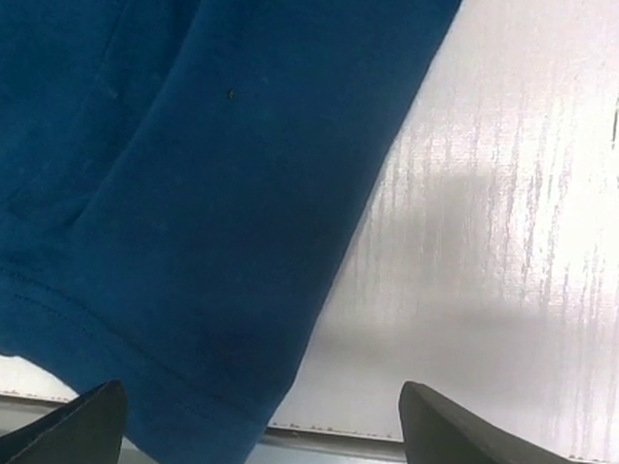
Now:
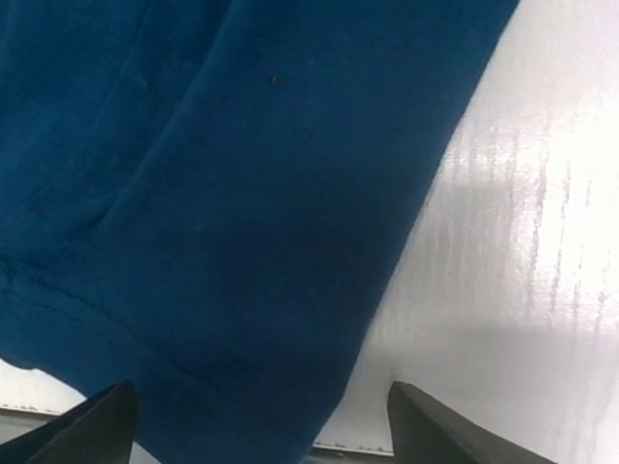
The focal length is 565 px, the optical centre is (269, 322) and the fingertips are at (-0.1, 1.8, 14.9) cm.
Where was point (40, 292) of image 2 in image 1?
[20, 286]
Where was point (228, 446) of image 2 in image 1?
[191, 426]
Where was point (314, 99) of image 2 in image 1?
[267, 112]
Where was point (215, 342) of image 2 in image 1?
[180, 333]
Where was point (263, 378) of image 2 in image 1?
[223, 365]
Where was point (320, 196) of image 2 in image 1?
[273, 200]
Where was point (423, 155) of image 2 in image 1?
[364, 164]
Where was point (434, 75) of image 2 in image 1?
[374, 94]
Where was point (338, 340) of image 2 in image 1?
[292, 330]
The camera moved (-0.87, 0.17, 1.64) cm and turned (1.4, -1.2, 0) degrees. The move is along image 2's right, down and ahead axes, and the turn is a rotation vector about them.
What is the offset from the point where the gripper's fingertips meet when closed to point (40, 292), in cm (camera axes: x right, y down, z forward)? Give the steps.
In image 1: (20, 286)
Lens distortion: small
With the camera's turn undone = (20, 286) rotated by (-1.4, 1.2, 0) degrees = (34, 300)
Parallax in y = 300 − 292 = 8 px, too small to triangulate
Depth ≈ 16.8 cm
Right of the camera = (x − centre x) × depth ÷ focal length = (40 − 269) × 16.8 ÷ 565 = -6.8 cm
Down from the camera = (y − centre y) × depth ÷ focal length = (292 − 322) × 16.8 ÷ 565 = -0.9 cm
From the fingertips = (right, down, depth) − fingertips = (-6.8, -0.9, 16.8) − (-0.1, 1.8, 14.9) = (-6.7, -2.7, 1.9) cm
If I closed now, would that point be between the fingertips? no
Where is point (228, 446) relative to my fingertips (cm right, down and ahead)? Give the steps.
In image 1: (191, 426)
Lens distortion: small
With the camera's turn undone = (191, 426) rotated by (-1.4, 1.2, 0) degrees = (203, 440)
Parallax in x = 203 − 228 = -25 px
Pixels from centre = 203 − 269 = -66 px
Depth = (focal length × move right − pixels from centre × move ahead) ÷ parallax = (565 × (-0.87) − (-66) × 1.64) ÷ (-25) = (-491.55 − (-108.24)) ÷ (-25) = -383.31 ÷ (-25) = 15.3 cm
Right of the camera = (x − centre x) × depth ÷ focal length = (228 − 269) × 15.3 ÷ 565 = -1.1 cm
Down from the camera = (y − centre y) × depth ÷ focal length = (446 − 322) × 15.3 ÷ 565 = 3.4 cm
From the fingertips = (right, down, depth) − fingertips = (-1.1, 3.4, 15.3) − (-0.1, 1.8, 14.9) = (-1.0, 1.6, 0.4) cm
If I closed now, would that point be between the fingertips? maybe
